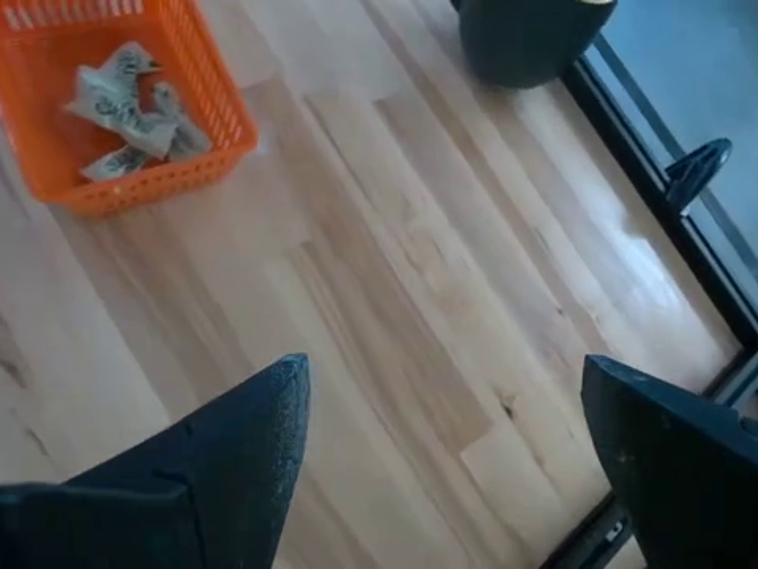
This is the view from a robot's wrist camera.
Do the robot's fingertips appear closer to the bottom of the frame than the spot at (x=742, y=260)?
Yes.

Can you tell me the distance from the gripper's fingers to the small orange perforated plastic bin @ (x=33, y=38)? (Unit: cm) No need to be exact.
Roughly 35 cm.

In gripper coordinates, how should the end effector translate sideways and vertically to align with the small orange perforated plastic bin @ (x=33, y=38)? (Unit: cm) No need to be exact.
Left: 24 cm; up: 9 cm.

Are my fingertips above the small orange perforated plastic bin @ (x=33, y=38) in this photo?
No.

